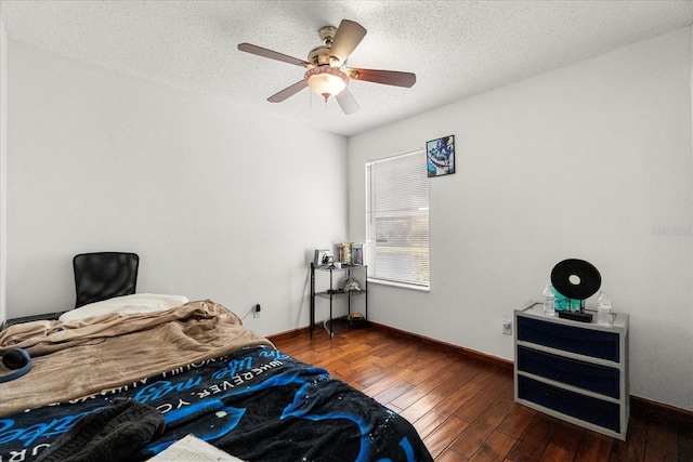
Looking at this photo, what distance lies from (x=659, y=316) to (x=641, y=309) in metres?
0.09

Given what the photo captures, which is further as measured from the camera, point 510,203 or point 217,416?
point 510,203

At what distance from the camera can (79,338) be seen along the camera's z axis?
5.32ft

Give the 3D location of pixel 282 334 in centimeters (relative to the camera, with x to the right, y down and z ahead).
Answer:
(-74, 119, 348)

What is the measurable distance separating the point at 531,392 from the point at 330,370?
1.55 m

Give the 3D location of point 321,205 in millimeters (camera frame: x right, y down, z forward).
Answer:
(-328, -335, 3922)

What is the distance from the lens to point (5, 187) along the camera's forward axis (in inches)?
81.1

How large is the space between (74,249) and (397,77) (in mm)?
2659

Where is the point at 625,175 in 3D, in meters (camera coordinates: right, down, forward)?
(1.98, -0.39, 2.16)

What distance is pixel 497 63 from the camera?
7.78ft

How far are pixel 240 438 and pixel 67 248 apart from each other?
7.63 ft

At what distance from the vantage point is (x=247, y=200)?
326 cm

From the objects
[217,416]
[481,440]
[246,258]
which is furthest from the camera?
[246,258]

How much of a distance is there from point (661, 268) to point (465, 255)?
4.44ft

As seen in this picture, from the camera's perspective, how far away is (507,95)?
273 cm

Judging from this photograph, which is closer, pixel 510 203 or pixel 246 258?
pixel 510 203

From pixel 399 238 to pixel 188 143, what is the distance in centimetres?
246

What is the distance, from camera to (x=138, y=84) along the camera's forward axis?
8.52 ft

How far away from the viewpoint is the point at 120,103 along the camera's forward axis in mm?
2516

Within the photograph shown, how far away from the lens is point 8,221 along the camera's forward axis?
2.09m

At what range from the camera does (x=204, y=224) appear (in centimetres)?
296

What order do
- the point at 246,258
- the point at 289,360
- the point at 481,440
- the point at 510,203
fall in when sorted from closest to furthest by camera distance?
1. the point at 289,360
2. the point at 481,440
3. the point at 510,203
4. the point at 246,258

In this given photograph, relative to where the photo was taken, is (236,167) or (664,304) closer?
(664,304)
